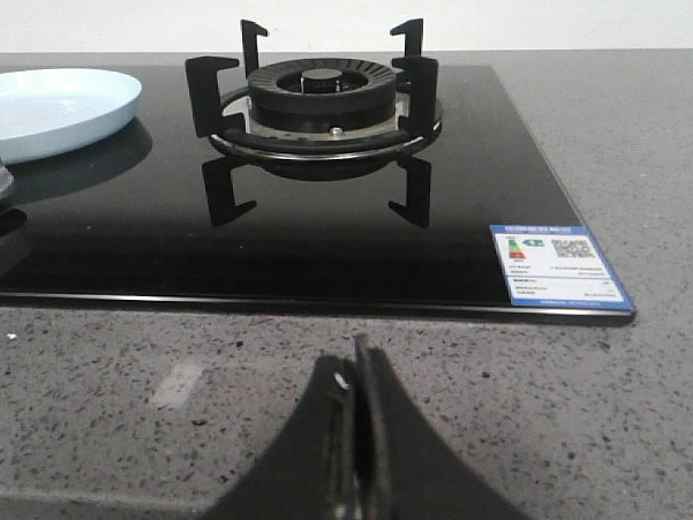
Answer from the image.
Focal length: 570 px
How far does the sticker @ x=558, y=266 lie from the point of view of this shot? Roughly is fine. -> About 10 inches.
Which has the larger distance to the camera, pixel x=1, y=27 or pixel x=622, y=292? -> Pixel x=1, y=27.
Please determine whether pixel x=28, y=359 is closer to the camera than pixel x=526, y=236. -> Yes.
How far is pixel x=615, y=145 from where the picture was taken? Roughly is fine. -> About 16 inches.
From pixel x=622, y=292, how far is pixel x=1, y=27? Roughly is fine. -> About 30 inches.
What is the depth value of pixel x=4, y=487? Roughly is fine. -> About 7 inches.
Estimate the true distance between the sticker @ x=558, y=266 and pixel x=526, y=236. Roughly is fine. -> About 1 inch.
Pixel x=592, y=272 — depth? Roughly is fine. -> About 10 inches.
